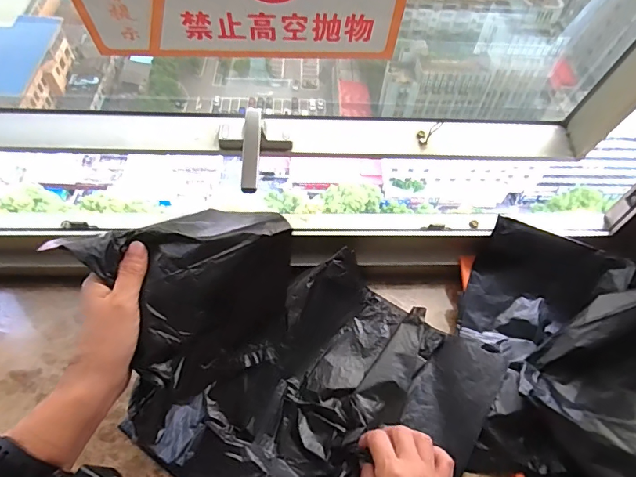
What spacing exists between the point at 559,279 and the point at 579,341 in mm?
103

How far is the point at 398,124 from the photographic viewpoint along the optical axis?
1.949ft

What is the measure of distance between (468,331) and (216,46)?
0.424m

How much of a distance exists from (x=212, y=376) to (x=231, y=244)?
132 mm

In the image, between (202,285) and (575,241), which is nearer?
(202,285)

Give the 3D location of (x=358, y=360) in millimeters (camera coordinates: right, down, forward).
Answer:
(44, 134, 496)

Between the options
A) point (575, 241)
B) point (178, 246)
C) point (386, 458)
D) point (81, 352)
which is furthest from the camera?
point (575, 241)

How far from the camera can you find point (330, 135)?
1.940 feet

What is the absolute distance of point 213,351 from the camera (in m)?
0.401

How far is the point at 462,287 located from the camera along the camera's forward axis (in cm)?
52.9

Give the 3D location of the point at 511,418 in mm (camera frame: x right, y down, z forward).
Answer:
(191, 177, 447)

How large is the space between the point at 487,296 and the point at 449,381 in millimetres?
113

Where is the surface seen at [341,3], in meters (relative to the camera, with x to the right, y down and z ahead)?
(0.023, -0.237, 0.438)

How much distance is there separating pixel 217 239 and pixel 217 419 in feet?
0.581

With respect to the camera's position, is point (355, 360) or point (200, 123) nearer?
point (355, 360)

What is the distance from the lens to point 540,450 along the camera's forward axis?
0.433m

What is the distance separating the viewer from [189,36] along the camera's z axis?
0.470m

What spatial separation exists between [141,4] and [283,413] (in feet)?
1.422

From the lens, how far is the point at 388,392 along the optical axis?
0.469 meters

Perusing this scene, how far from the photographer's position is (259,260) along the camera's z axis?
384 millimetres

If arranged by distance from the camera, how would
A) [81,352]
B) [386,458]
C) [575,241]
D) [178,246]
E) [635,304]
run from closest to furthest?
1. [81,352]
2. [178,246]
3. [386,458]
4. [635,304]
5. [575,241]

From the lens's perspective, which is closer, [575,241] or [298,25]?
[298,25]

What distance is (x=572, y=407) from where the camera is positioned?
42.8 cm
